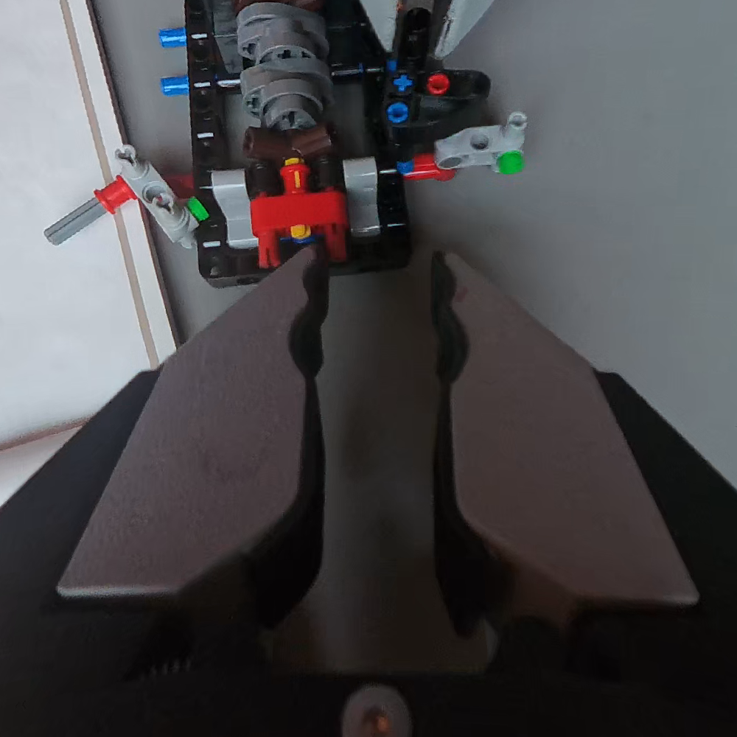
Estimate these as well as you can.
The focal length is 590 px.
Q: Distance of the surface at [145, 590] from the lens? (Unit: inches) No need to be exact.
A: approximately 3 inches
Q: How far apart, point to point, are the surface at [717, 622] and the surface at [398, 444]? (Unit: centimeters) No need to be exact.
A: approximately 10 centimeters
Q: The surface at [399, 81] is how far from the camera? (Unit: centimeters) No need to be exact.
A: approximately 13 centimeters
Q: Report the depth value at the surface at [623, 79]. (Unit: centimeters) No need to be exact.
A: approximately 17 centimeters
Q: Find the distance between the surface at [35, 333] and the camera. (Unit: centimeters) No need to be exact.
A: approximately 16 centimeters
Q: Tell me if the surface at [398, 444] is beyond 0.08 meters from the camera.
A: yes
